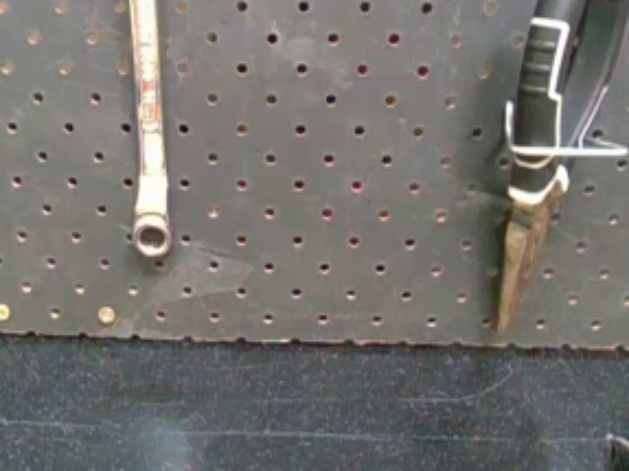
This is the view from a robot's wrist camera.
**What distance separates the surface at <419, 263> from the camera, in centimetres?**
Roughly 34.5 centimetres from the viewpoint.

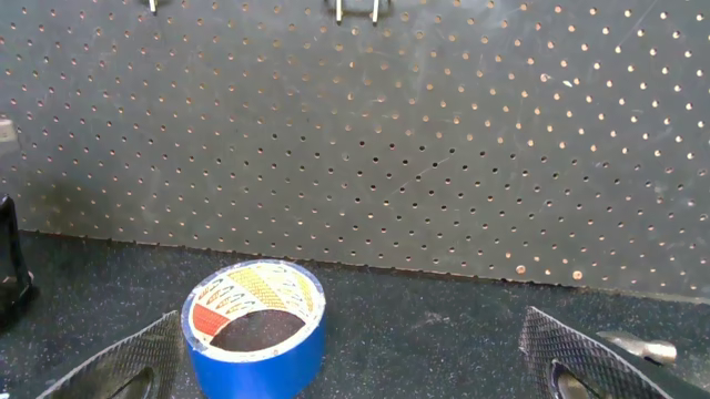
**What distance separates the surface at <591, 174> from the camera, in centimetres?**
Roughly 30.4 centimetres from the viewpoint.

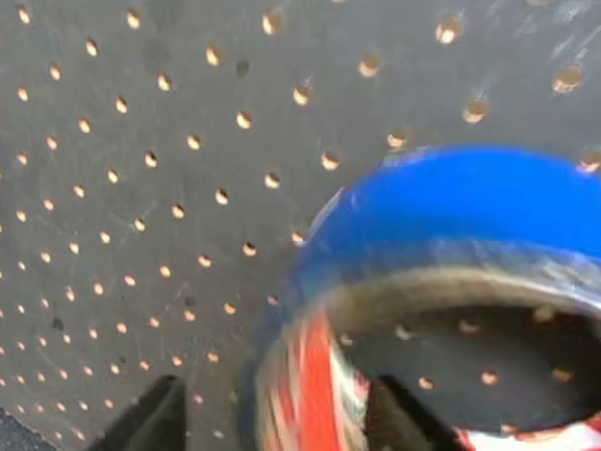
**What distance separates the surface at <78, 406> from the camera, in centimetres?**
Roughly 25.9 centimetres from the viewpoint.

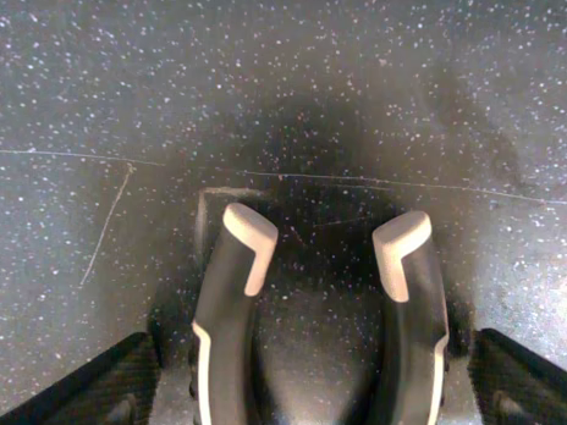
**What distance separates the surface at <392, 270> from the camera, in centimetres?**
Roughly 8.5 centimetres from the viewpoint.

